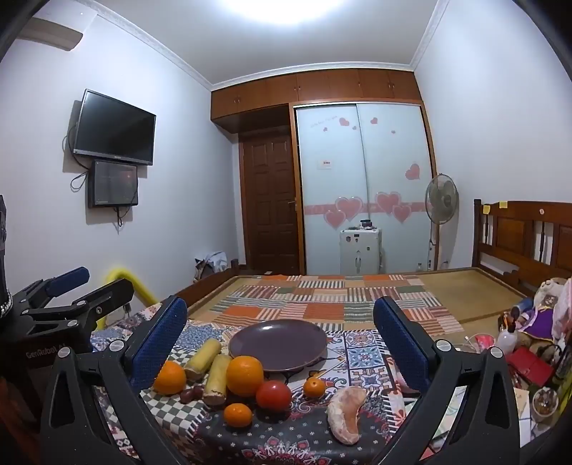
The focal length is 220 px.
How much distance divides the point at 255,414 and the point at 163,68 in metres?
2.449

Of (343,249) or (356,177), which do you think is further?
(356,177)

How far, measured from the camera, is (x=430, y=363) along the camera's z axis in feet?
0.189

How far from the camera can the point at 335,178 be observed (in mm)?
2197

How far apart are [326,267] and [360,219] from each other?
2.060 ft

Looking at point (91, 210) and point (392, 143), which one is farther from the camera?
point (392, 143)

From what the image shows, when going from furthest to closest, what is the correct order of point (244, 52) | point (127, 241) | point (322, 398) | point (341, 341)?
point (244, 52) > point (127, 241) > point (341, 341) > point (322, 398)

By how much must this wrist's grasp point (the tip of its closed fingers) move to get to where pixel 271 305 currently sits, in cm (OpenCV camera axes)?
(-3.7, 30.8, 95.5)

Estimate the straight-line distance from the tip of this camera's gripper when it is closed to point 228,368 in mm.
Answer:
222

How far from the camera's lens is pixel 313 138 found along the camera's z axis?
2.202 metres

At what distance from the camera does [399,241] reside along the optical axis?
206.9 centimetres

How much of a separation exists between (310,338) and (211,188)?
2.386 metres

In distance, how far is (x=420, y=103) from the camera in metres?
1.772

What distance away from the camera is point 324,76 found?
2.008 meters

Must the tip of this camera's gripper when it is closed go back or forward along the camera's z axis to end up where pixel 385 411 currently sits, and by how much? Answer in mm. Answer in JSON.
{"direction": "forward", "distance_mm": 77}

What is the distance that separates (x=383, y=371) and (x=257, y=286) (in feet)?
3.729

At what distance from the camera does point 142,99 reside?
129.3 cm

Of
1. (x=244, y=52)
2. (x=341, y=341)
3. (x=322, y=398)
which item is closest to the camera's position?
(x=322, y=398)

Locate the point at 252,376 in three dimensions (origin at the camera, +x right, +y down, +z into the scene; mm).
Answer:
(-37, 191, 261)

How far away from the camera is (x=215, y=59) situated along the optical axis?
5.731 feet

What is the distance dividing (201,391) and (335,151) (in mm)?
2320

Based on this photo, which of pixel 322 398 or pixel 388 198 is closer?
pixel 322 398

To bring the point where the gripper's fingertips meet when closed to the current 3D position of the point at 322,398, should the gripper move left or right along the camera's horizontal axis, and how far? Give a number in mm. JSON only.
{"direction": "right", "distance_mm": 63}

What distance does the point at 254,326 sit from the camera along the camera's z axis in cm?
47.7

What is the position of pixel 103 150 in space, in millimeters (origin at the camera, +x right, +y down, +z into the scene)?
(-1087, -540, 970)

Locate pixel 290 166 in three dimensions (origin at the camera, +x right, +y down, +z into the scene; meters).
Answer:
(0.148, -0.945, 2.873)

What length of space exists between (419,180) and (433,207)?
610 millimetres
